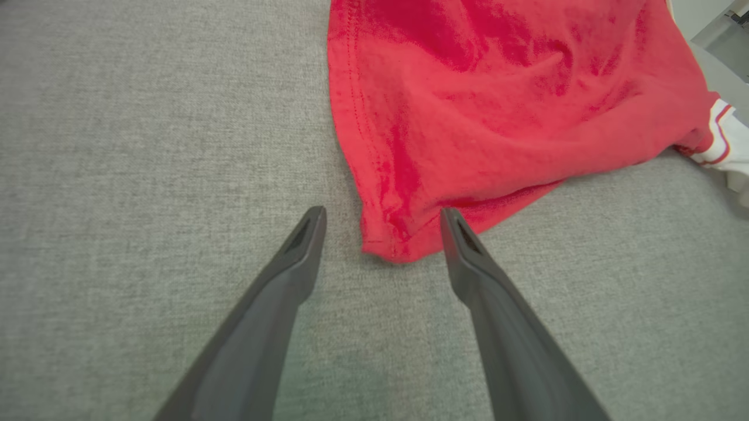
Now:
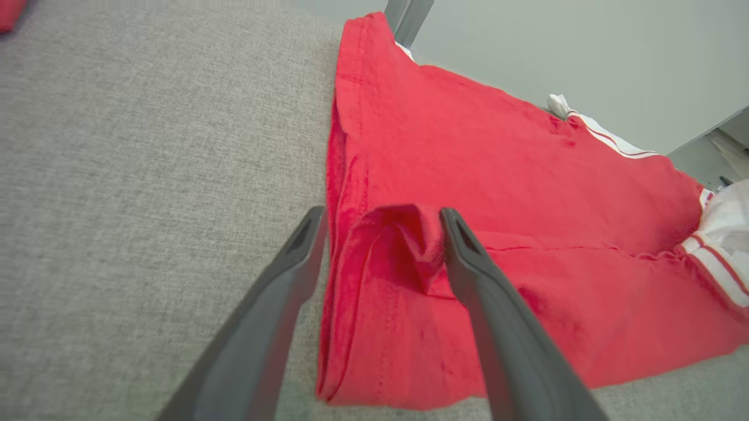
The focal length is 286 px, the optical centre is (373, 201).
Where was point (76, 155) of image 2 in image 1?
[107, 34]
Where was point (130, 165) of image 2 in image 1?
[147, 36]
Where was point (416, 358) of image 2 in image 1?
[392, 142]
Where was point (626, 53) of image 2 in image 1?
out of view
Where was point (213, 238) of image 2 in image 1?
[217, 74]
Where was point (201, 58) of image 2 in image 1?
out of view
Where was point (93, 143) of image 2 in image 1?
[117, 26]
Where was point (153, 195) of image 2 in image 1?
[168, 51]
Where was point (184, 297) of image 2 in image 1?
[203, 108]
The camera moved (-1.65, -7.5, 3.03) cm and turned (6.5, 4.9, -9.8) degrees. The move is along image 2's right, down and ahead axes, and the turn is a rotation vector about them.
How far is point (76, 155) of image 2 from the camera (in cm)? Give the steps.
In image 1: (107, 34)
Lens distortion: too large to triangulate
Depth ≈ 10.6 cm
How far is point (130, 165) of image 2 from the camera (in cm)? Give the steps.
In image 1: (147, 36)
Lens distortion: too large to triangulate
Depth ≈ 11.2 cm
